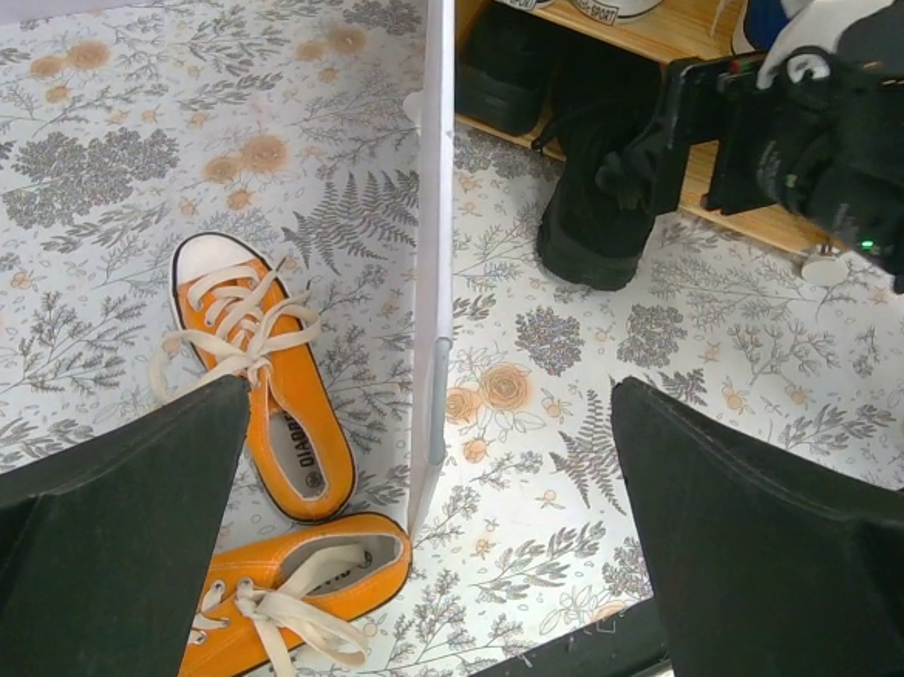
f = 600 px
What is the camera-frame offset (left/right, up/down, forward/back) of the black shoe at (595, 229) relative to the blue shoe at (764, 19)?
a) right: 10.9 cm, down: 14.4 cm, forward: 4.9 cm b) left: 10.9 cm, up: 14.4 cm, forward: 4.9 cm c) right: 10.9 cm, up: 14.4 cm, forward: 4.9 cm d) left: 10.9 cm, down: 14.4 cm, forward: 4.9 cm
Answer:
d
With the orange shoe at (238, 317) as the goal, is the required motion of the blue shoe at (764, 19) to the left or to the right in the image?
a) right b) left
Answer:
b
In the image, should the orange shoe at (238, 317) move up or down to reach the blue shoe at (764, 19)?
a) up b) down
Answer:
a
